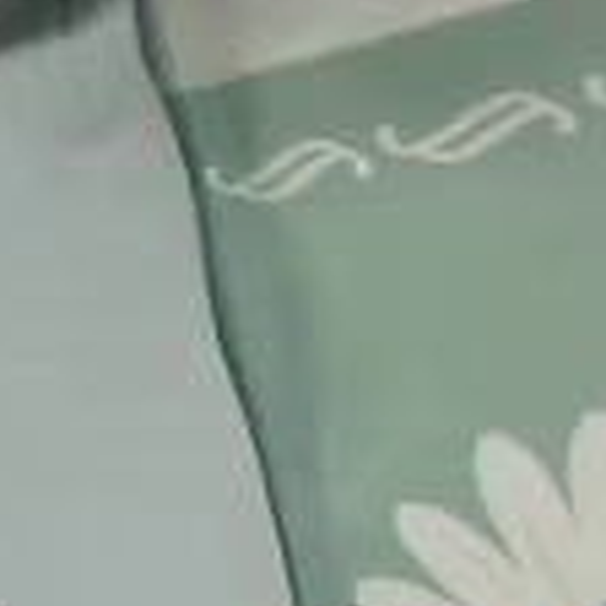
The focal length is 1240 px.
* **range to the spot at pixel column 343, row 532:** 10.2 inches
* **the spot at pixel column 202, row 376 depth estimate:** 10.3 inches
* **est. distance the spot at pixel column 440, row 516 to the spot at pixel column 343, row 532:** 0.9 inches
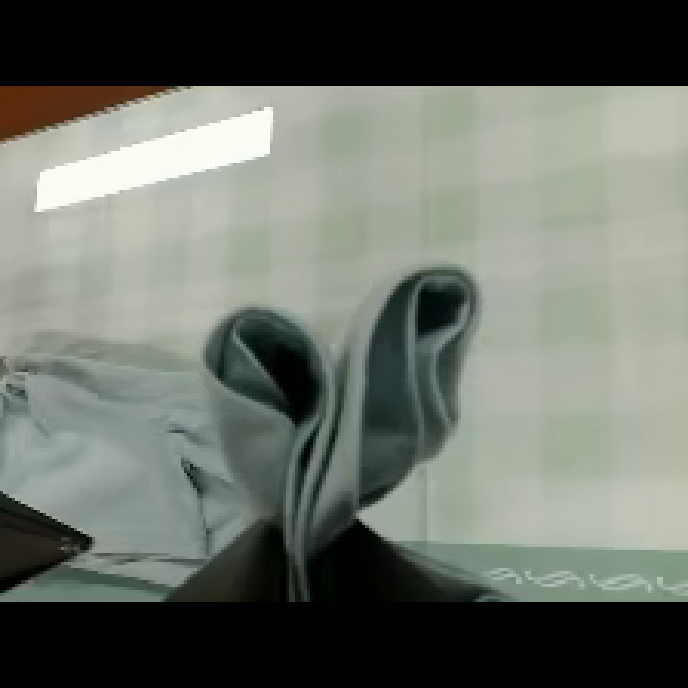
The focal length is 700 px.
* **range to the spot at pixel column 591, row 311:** 16.2 inches
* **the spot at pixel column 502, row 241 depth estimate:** 17.5 inches
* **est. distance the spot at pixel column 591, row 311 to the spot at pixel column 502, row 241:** 2.8 inches
